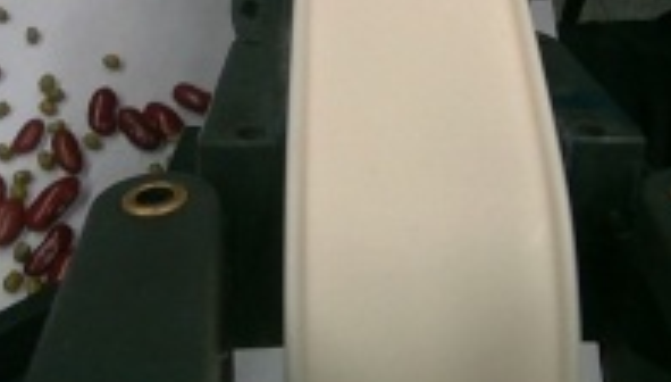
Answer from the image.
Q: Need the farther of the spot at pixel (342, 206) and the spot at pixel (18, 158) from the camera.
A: The spot at pixel (18, 158).
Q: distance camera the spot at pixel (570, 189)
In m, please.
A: 0.081 m.
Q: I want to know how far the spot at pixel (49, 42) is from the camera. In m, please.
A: 0.235 m.
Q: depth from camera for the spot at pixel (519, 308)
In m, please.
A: 0.069 m.
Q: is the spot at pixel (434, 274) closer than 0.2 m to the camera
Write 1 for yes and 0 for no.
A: 1
